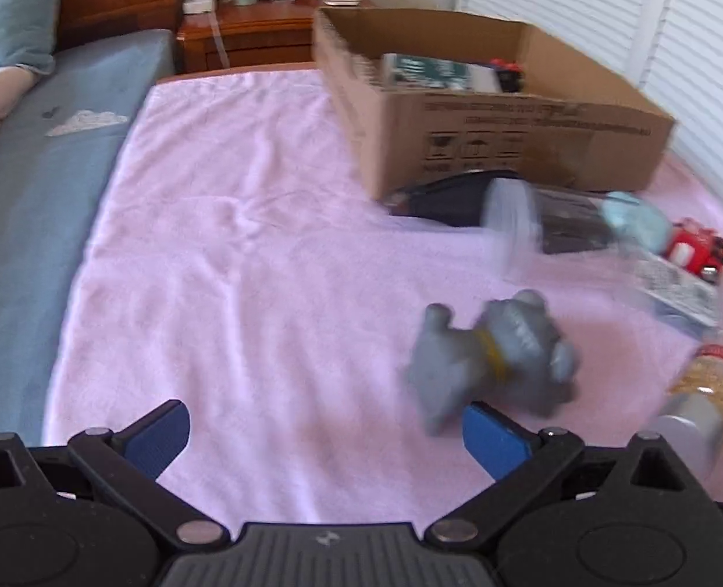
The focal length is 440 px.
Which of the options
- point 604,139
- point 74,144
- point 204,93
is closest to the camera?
point 604,139

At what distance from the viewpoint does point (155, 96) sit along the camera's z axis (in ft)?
1.189

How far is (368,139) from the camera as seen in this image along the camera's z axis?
0.241 meters

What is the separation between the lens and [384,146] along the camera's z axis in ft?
0.746

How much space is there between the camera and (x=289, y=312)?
0.205m

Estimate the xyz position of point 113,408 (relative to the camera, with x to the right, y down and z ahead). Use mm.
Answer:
(-107, 50, 162)

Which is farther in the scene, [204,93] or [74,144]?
[74,144]

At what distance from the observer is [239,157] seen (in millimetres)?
290

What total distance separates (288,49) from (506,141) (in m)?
0.759

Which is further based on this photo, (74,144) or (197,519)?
(74,144)

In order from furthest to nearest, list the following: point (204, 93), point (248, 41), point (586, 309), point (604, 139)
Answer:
point (248, 41) > point (204, 93) > point (604, 139) > point (586, 309)

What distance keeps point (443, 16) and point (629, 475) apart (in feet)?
1.522

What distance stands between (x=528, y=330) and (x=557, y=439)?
0.071 meters

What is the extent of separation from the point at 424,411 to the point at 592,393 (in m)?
0.091

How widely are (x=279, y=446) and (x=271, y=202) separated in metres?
0.152

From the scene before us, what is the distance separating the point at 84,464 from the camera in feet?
0.229

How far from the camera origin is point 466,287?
22.5 cm

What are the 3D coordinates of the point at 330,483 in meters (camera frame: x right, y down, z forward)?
(-0.011, 0.072, 0.153)

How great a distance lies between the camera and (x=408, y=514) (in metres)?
0.147

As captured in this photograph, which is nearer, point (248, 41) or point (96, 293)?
point (96, 293)

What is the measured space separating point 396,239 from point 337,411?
0.110 metres

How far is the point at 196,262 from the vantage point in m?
0.221

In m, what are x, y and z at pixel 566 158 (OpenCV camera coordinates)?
(0.142, -0.092, 0.263)
